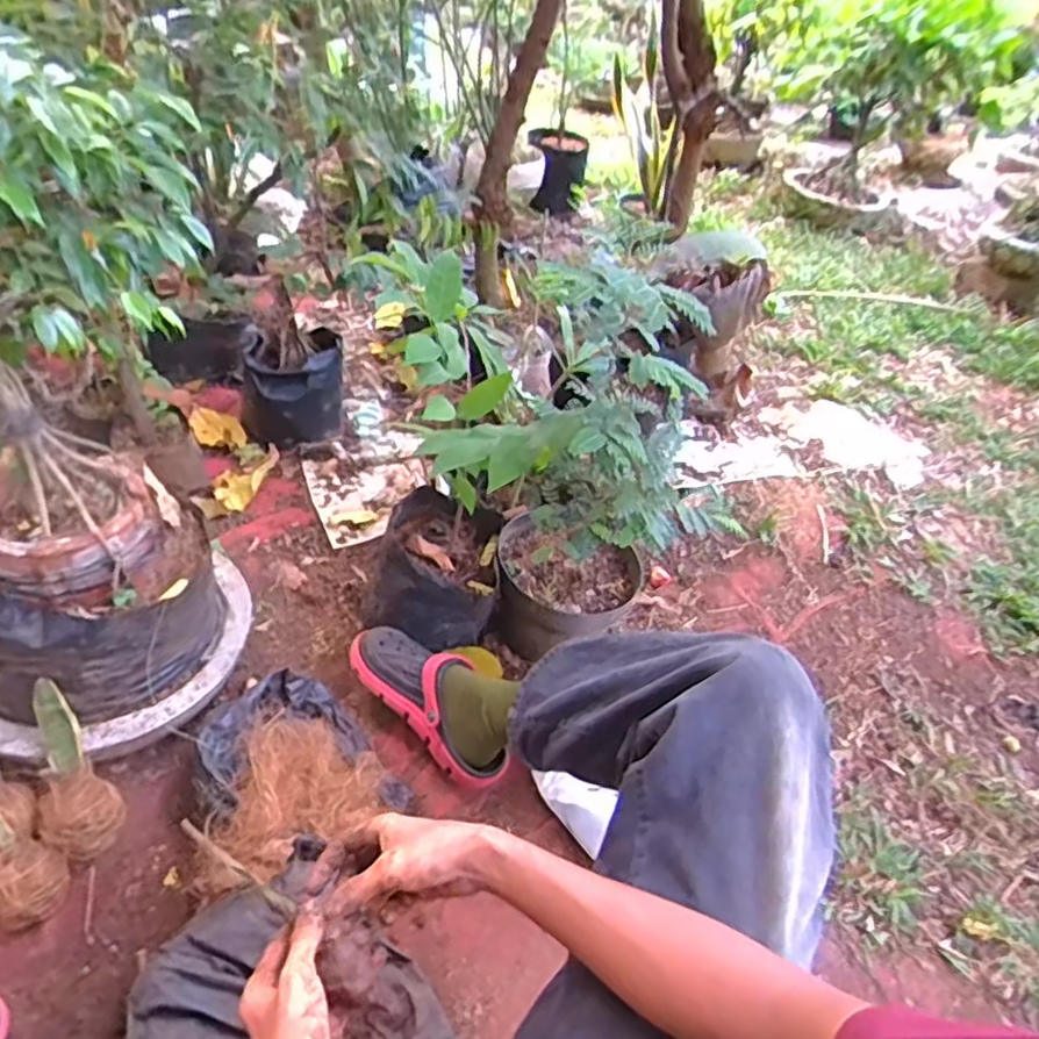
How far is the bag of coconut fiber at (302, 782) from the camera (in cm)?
86.4
